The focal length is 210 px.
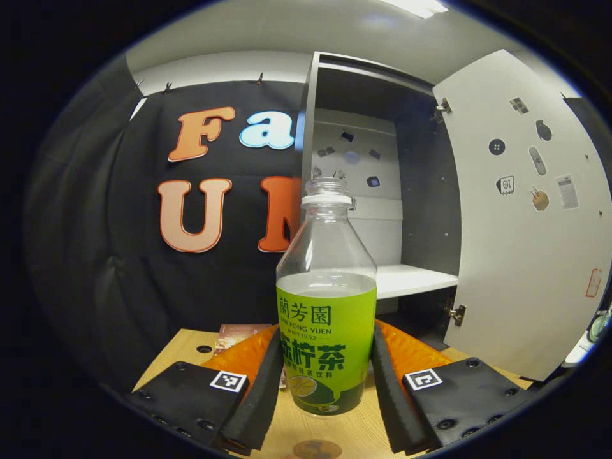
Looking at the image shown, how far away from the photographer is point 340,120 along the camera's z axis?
0.656 metres

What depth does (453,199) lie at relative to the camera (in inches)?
15.56

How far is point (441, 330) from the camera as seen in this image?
363 millimetres

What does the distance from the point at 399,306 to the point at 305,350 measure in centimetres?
61.7

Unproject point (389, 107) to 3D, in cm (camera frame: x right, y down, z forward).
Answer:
(28.2, -49.9, 56.0)

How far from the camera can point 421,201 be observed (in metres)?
0.534

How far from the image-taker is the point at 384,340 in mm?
99

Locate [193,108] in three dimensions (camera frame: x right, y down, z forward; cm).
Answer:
(-57.9, -67.2, 72.5)

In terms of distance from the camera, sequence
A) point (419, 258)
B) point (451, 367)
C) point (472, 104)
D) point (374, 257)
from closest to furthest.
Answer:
point (451, 367)
point (472, 104)
point (419, 258)
point (374, 257)

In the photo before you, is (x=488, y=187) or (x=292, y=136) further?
(x=292, y=136)

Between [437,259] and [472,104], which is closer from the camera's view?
[472,104]

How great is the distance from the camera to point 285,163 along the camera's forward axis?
0.792 meters

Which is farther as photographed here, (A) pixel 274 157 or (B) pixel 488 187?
(A) pixel 274 157

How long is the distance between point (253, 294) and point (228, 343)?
1.008 ft

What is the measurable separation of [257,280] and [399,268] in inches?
20.22

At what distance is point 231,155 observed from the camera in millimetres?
760

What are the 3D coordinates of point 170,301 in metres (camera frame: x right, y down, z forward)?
(-0.629, 0.362, 0.727)

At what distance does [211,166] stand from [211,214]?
22.6 cm

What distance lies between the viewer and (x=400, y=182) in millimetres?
656

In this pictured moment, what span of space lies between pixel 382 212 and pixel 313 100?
465 millimetres

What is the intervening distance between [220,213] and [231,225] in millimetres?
70

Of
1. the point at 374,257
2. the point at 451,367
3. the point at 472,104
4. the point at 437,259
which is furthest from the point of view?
the point at 374,257

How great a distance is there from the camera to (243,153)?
0.770 m
